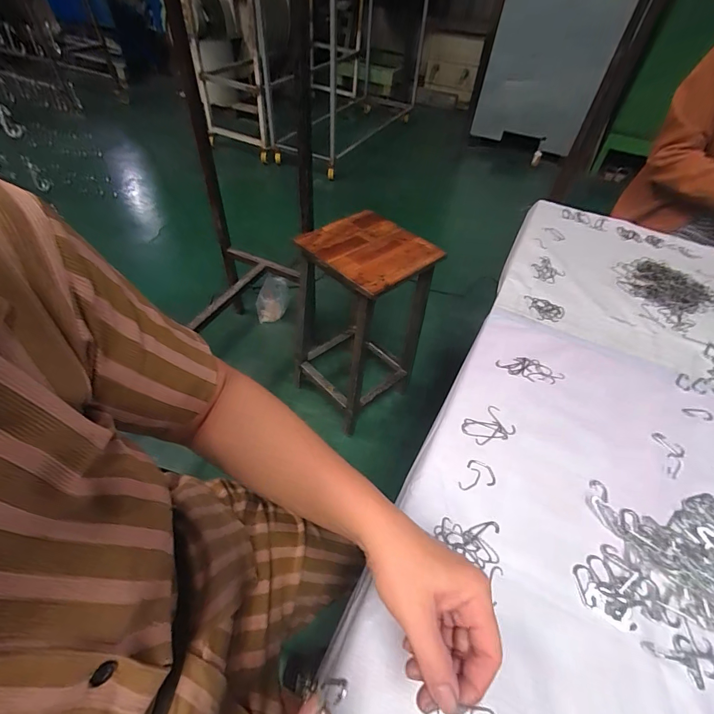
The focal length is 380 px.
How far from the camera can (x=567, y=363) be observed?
548mm

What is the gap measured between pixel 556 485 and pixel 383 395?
1.062m

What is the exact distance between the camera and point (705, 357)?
58.1cm

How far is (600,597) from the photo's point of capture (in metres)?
0.356

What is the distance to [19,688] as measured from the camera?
0.533ft

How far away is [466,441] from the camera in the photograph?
18.03 inches

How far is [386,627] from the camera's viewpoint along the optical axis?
0.323 m

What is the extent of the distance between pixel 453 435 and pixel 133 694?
1.181 ft

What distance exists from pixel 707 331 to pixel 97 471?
32.46 inches

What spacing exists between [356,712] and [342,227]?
0.974 m

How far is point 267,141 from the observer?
253.5 centimetres

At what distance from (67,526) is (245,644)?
0.274 meters

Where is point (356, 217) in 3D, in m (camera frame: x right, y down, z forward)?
(-0.002, -0.398, 1.083)

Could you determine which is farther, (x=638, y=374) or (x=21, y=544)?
(x=638, y=374)

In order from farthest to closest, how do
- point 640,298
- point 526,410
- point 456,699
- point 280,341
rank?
point 280,341 > point 640,298 > point 526,410 > point 456,699

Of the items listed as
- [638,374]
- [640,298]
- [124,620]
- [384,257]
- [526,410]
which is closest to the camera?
[124,620]

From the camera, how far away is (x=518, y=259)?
741 millimetres

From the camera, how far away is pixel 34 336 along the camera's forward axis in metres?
0.181

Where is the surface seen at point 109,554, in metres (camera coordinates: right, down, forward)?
(-0.135, 0.108, 0.208)

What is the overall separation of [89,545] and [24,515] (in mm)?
35

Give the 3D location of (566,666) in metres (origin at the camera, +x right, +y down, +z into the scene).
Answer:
(0.178, 0.263, 0.323)

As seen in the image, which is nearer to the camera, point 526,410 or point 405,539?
point 405,539
